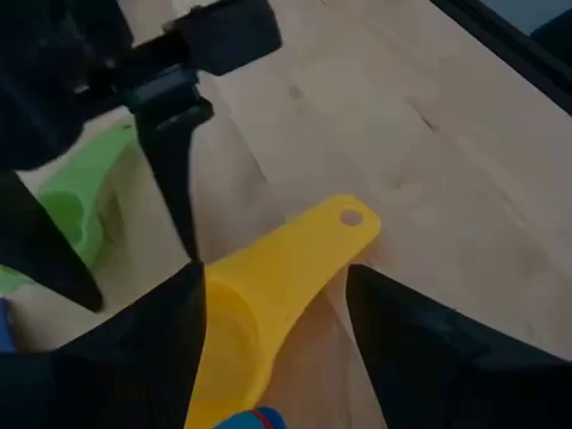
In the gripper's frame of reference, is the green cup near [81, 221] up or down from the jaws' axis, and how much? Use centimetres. Go 2.1 cm down.
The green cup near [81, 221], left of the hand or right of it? From what I can see, left.
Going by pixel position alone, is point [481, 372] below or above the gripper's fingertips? In the picture, point [481, 372] is below the gripper's fingertips.
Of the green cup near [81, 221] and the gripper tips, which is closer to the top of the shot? The green cup near [81, 221] is nearer the top of the shot than the gripper tips.
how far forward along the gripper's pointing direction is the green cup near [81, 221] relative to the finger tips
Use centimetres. About 11.0 cm along the axis.
